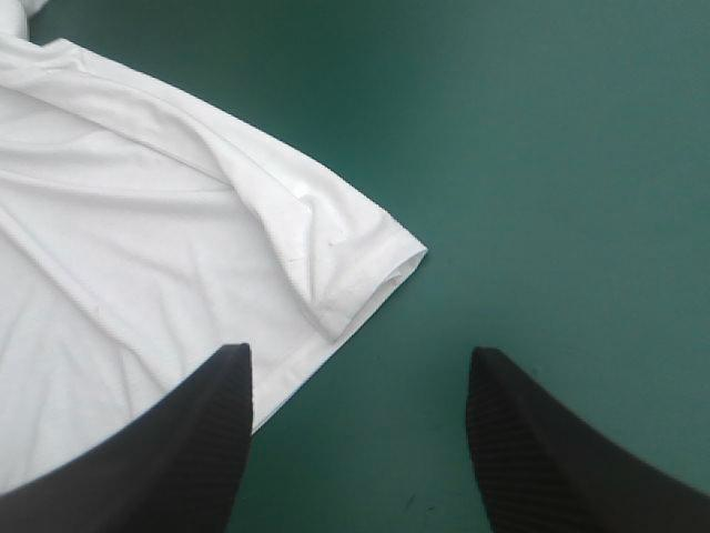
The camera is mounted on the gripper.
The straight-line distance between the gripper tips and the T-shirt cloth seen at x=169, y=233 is 0.329 m.
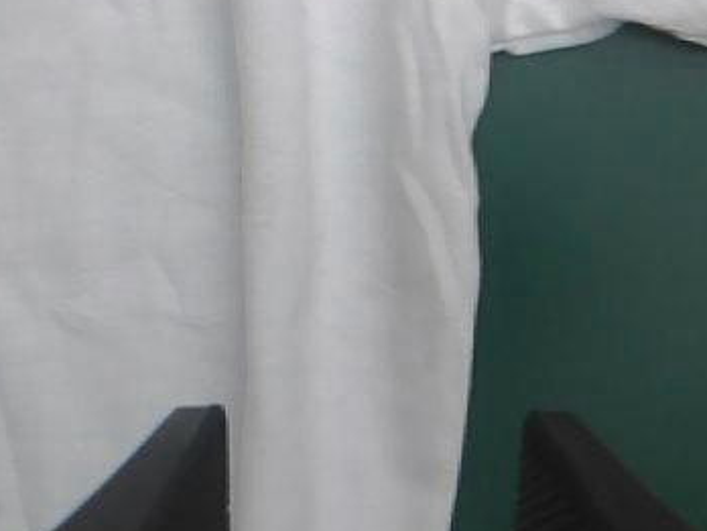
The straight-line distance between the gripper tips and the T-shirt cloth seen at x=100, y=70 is 0.148 m.
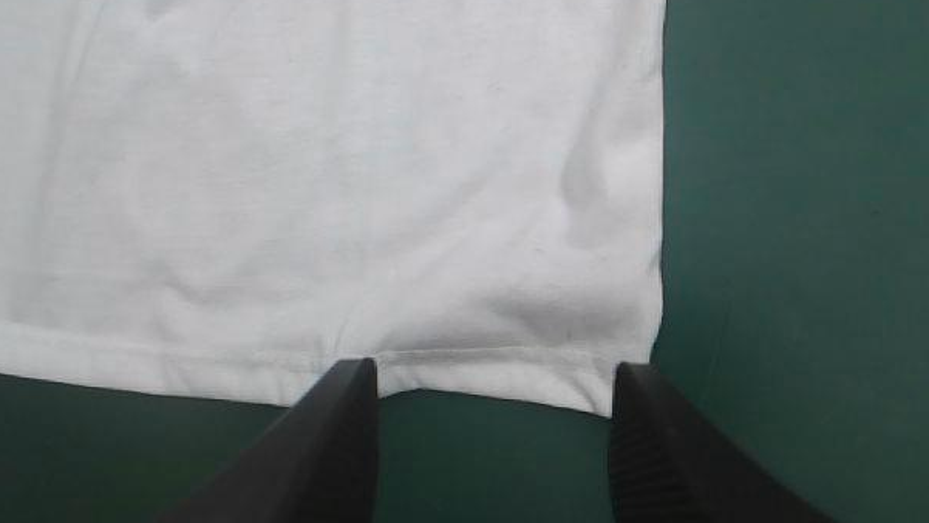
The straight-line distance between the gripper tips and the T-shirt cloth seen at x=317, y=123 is 0.218 m.
